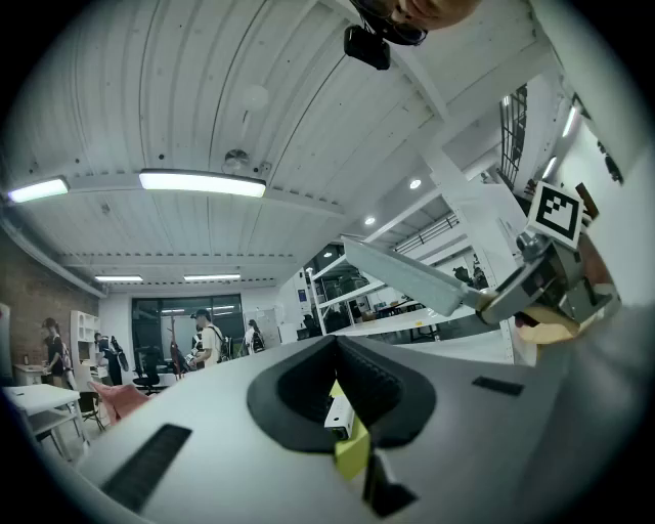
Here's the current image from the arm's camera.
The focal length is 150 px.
Of the spot at (246, 255) and the spot at (260, 296), the one in front from the camera's view is the spot at (246, 255).
Between the spot at (333, 201) and the spot at (324, 130), the more distant from the lens is the spot at (333, 201).
Between the spot at (223, 225) and the spot at (292, 132), the one that lies farther from the camera is the spot at (223, 225).
From where the picture was taken, the spot at (216, 179) is about 1.07 m away.
The straight-line distance between the spot at (246, 255) and the spot at (223, 225) is 1.14 m.
